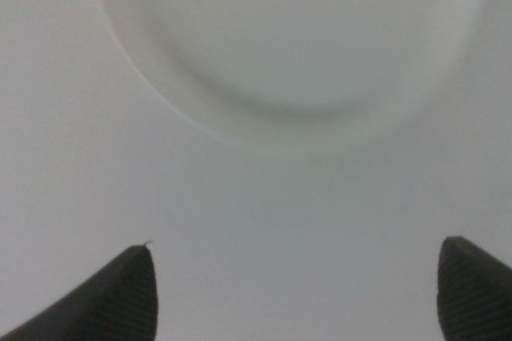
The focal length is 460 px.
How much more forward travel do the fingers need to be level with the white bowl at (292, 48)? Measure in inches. 5.9 inches.
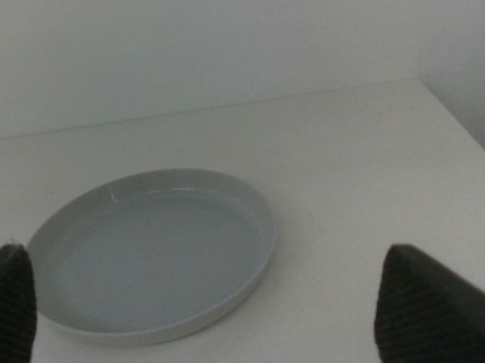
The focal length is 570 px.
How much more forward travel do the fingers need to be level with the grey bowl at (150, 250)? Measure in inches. 10.5 inches.
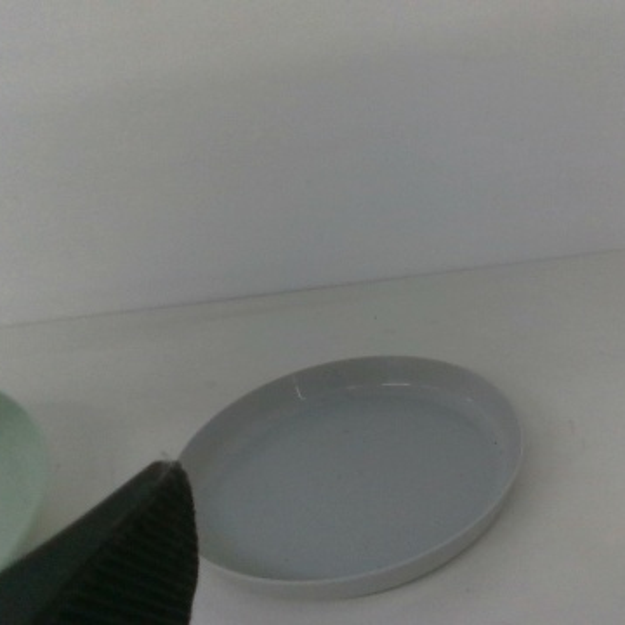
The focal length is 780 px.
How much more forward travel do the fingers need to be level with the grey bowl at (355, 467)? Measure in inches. 10.5 inches.
